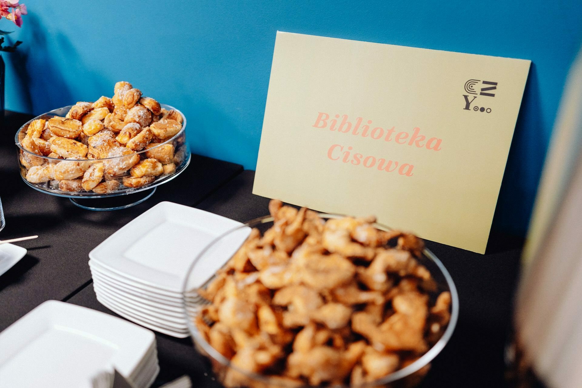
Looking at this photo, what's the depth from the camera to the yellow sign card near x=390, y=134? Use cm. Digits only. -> 95.4
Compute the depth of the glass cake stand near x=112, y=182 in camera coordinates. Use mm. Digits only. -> 983
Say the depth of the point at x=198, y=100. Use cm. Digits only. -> 119.5
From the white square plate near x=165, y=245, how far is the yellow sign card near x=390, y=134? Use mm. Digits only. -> 389
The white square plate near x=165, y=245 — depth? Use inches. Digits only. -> 33.4
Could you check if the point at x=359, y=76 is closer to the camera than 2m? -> Yes
